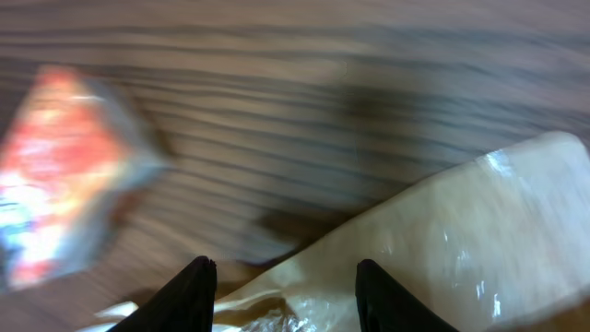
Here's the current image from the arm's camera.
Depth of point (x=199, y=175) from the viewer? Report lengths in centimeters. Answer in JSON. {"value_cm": 12.6}
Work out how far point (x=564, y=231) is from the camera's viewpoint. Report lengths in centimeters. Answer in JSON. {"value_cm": 9.0}
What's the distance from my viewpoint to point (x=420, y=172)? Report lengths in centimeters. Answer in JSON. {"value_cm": 10.1}
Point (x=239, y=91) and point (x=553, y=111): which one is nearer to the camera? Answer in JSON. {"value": "point (x=553, y=111)"}
